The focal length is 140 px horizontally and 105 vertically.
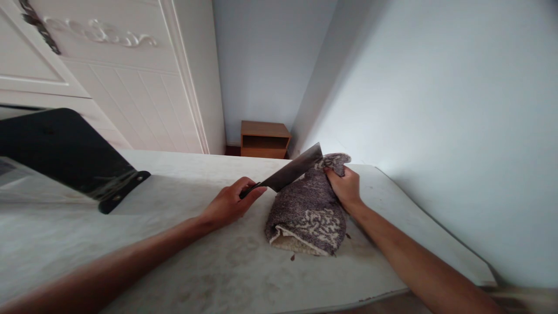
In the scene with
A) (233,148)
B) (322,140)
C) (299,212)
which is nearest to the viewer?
(299,212)

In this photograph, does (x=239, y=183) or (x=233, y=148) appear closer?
(x=239, y=183)

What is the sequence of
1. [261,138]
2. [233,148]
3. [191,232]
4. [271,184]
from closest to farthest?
[191,232]
[271,184]
[261,138]
[233,148]

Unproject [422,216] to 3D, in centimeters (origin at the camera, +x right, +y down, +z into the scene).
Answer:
(37.8, 20.1, 35.2)

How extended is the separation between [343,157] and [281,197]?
0.191m

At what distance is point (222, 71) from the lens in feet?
3.725

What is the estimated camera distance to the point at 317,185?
0.304 m

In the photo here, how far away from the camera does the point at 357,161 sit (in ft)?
2.079

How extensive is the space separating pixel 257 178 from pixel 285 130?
1175mm

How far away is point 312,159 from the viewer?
0.345m

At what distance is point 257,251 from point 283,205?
0.107 m

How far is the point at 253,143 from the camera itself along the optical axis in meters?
1.346

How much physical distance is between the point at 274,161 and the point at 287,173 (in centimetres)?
13.7

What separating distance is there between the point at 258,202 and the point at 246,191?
0.060 meters

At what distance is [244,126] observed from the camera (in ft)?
4.599

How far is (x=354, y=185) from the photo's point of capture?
297 mm

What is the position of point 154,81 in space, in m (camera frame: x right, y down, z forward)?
(-0.566, -0.470, 0.629)

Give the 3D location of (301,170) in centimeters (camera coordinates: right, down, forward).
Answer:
(6.3, 4.3, 35.0)

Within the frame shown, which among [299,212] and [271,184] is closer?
[299,212]

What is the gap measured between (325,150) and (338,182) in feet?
2.102

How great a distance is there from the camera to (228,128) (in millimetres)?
1586

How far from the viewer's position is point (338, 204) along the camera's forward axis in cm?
31.5

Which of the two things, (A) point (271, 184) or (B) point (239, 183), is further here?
(A) point (271, 184)
